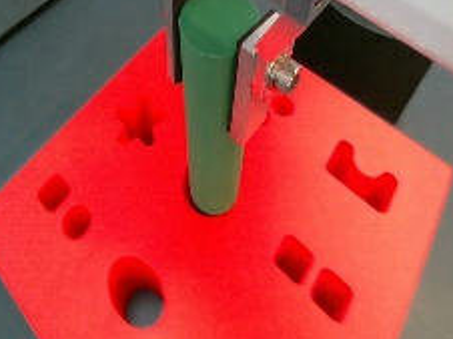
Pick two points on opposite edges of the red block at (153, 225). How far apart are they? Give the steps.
Physical size ≈ 24.9 cm
Edge pixels: (14, 179), (408, 310)
Size in the image = √((408 − 14)² + (310 − 179)²) = 415 px
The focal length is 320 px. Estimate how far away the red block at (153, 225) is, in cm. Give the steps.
Distance = focal length × physical size / size in the image = 320 × 24.9 / 415 = 19.2 cm
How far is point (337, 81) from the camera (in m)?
0.304
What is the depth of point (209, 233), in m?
0.192
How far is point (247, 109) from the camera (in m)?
0.122
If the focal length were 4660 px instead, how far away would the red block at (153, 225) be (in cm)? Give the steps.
Distance = focal length × physical size / size in the image = 4660 × 24.9 / 415 = 279.6 cm
